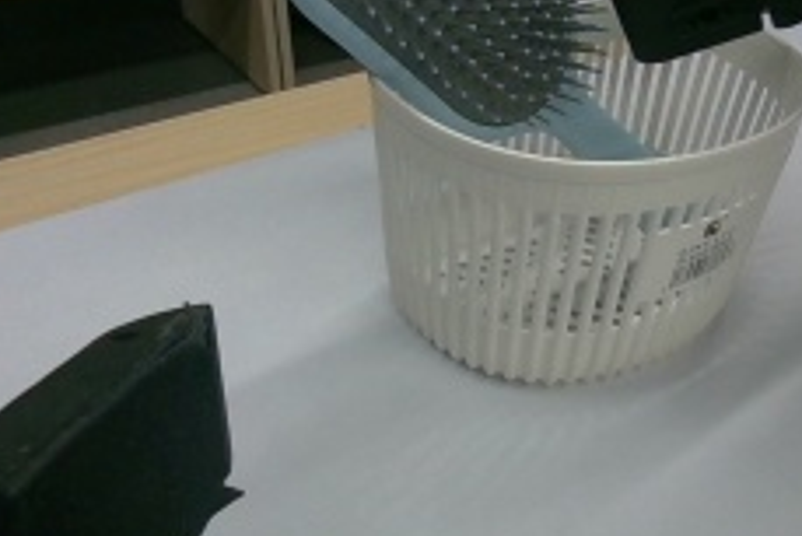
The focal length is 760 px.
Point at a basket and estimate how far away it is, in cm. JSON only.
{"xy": [562, 257], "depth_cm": 23.9}
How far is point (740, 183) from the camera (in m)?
0.243
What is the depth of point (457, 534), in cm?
23.5
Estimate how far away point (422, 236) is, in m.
0.259
